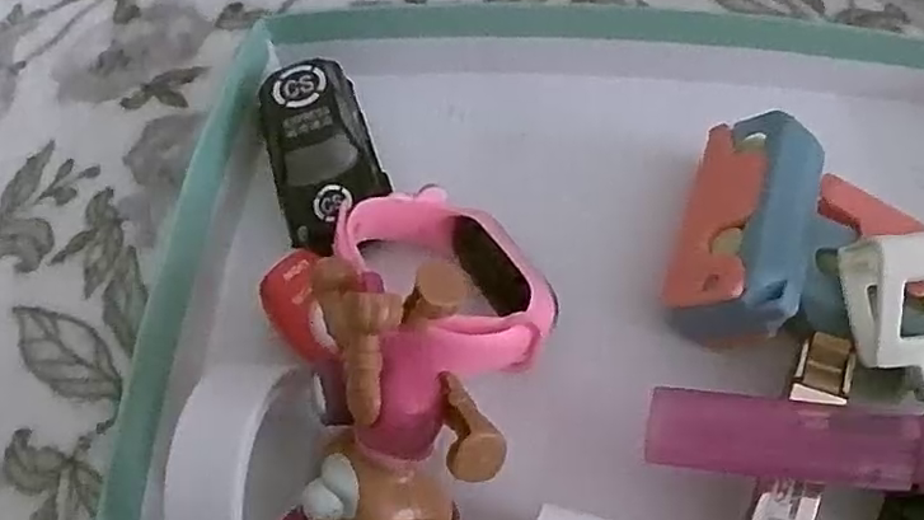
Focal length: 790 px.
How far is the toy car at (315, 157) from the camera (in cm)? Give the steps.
Real size ≈ 3.2 cm
Opposite edges: (271, 172), (371, 140)
Apparent size = √((371 - 271)² + (172 - 140)²) = 105 px
Depth = focal length · real size / apparent size = 790 · 3.2 / 105 = 24.1 cm
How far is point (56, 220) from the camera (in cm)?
25.0
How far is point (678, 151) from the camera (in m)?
0.247
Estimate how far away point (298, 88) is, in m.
0.228
